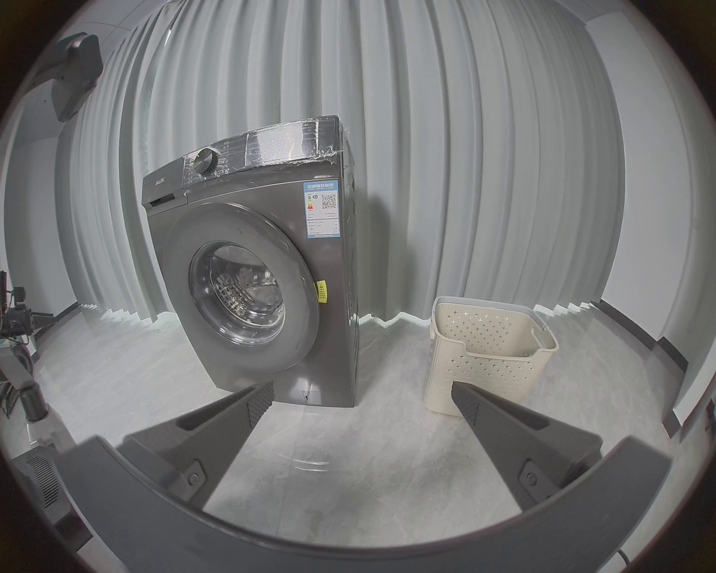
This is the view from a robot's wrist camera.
Is the spot at pixel (451, 124) more in the foreground than the spot at pixel (466, 270)?
A: No
B: Yes
B
Please tell me the depth of the spot at pixel (503, 376) as seen from the camera.
A: 0.444 meters
B: 0.893 meters
A
please estimate depth for the spot at pixel (386, 369)
A: 1.340 meters
B: 2.212 meters
C: 0.812 meters
C
What depth does the camera see the spot at pixel (205, 201) at?
A: 0.349 meters
B: 0.543 meters
A
Could you figure out which of the spot at pixel (435, 259) and the spot at pixel (314, 172) is farther away?
A: the spot at pixel (435, 259)
B: the spot at pixel (314, 172)
A
If you stretched a string from the spot at pixel (314, 172) straight to the spot at pixel (503, 376), how long would it be?
A: 0.702 meters
B: 0.425 meters
A
